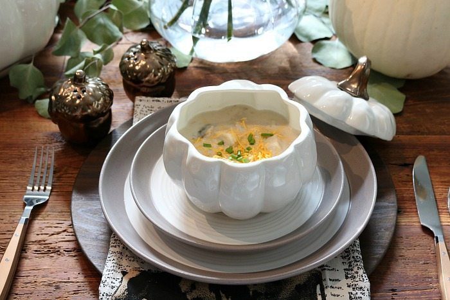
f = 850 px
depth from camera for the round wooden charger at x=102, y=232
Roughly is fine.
Roughly 84 cm.
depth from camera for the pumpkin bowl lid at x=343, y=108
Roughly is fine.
Roughly 91 cm.
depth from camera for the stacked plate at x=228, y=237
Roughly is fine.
Roughly 81 cm.
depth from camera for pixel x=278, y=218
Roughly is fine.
Roughly 82 cm.
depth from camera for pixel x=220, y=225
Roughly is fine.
Roughly 82 cm.
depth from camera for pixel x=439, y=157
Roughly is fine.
Roughly 96 cm.
